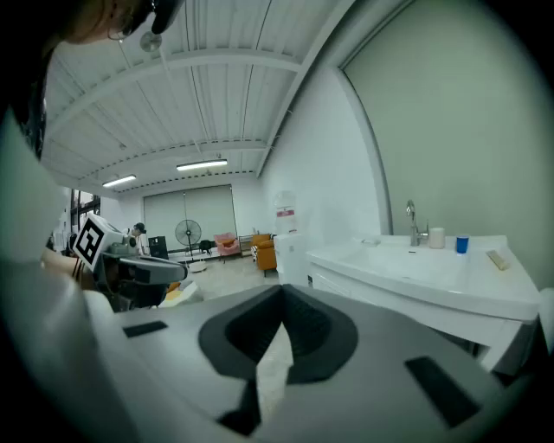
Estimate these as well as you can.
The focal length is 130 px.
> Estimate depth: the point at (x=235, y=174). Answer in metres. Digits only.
4.46
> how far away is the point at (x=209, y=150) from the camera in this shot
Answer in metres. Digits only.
2.49
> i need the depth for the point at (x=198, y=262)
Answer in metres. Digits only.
3.03
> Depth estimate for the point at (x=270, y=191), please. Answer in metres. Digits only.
3.57
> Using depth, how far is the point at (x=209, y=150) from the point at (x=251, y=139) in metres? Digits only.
0.99
